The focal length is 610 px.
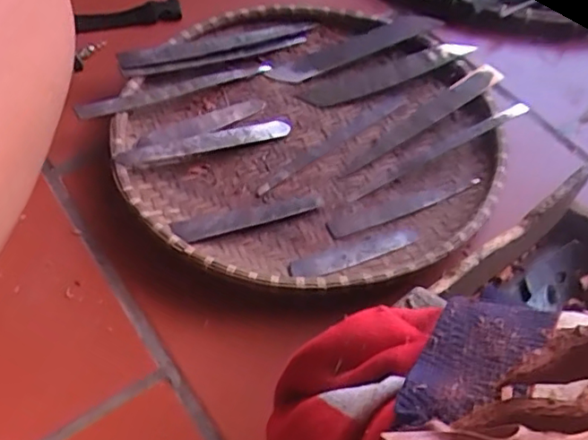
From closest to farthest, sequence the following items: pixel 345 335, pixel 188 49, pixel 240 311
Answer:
pixel 345 335 → pixel 240 311 → pixel 188 49

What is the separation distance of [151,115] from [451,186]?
0.893 ft

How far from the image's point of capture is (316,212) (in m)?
0.51

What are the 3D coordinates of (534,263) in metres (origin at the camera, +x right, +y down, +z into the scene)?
(0.163, 0.029, 0.417)

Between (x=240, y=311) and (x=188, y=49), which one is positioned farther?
(x=188, y=49)

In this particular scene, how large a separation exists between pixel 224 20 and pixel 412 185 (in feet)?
0.85

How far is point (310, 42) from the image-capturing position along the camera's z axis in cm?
62.1

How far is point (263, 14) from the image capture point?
0.61 m

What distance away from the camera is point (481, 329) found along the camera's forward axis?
11.06 inches

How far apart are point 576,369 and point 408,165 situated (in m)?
0.33

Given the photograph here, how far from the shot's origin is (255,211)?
0.51m

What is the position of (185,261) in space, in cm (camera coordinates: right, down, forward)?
(-8.3, 3.1, 45.7)

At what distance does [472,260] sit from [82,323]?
0.29 meters

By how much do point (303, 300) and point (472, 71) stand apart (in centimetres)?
27.3

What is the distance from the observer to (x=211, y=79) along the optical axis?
1.882 ft

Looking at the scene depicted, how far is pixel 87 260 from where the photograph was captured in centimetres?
48.8

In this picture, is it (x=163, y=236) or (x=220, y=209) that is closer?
(x=163, y=236)

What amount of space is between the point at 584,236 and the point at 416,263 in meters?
0.11

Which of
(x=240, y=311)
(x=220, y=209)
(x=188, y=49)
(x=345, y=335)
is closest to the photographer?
(x=345, y=335)

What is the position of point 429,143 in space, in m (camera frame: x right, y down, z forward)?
(0.119, -0.067, 0.539)

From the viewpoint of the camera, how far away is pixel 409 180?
20.90 inches

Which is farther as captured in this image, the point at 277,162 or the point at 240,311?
the point at 277,162

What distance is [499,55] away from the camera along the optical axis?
57.6 centimetres
